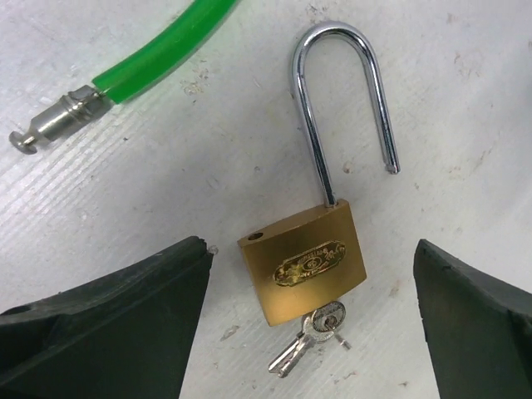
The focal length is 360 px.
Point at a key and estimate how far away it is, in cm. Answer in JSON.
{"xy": [313, 336], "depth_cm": 20.0}
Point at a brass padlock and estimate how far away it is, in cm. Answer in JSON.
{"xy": [301, 253], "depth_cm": 16.9}
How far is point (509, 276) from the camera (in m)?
0.25
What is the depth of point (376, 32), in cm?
17.5
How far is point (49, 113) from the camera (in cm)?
12.7
